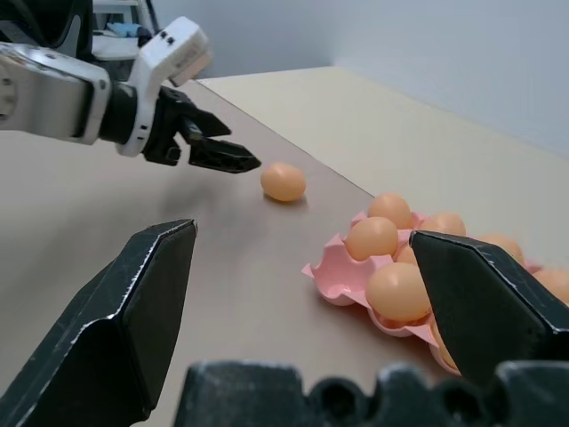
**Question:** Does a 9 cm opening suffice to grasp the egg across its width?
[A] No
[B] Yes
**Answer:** B

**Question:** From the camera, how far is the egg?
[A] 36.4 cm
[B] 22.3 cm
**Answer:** A

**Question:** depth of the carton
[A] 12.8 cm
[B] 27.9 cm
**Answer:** B

